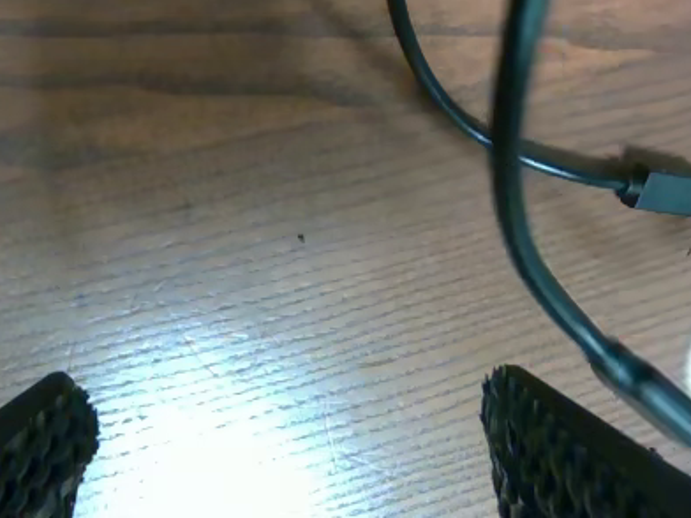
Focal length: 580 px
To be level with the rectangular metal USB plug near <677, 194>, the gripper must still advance 0.101 m.
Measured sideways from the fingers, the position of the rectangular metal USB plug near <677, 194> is 0.132 m to the right.
